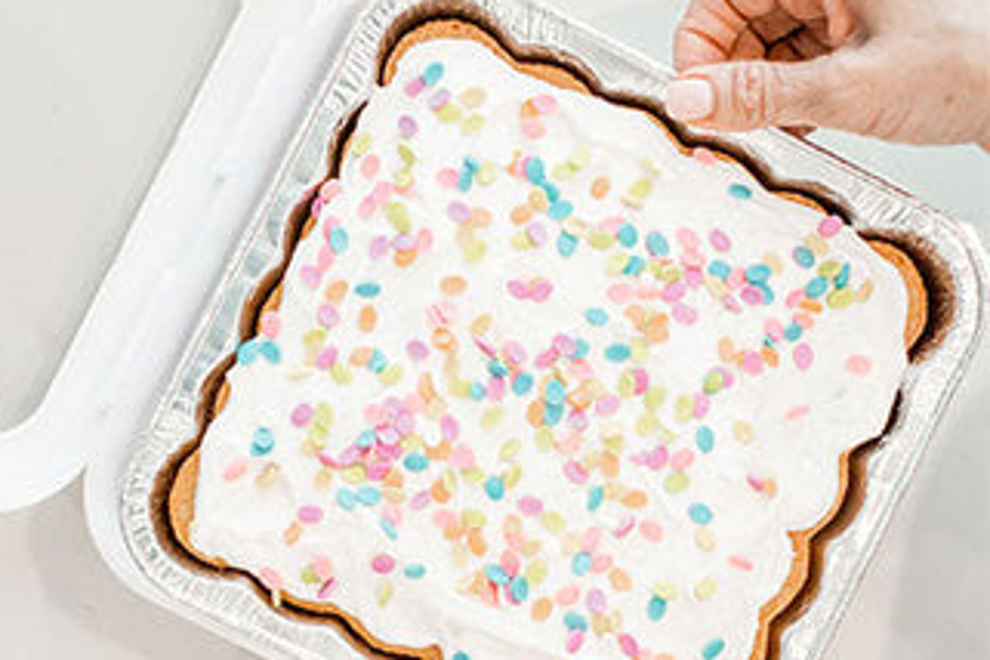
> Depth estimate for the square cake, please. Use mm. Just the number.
909
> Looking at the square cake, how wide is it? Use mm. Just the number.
199
